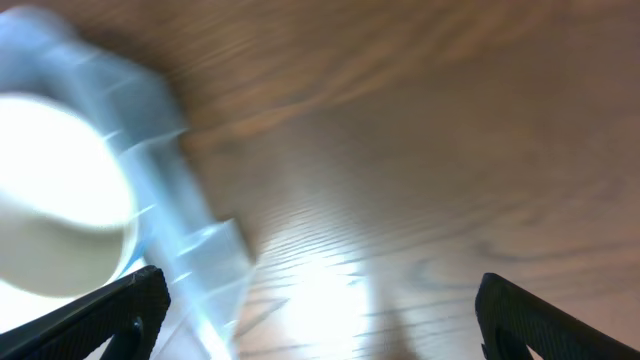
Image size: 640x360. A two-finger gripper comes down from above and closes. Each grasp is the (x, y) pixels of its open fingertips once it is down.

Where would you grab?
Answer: [[116, 215], [165, 258]]

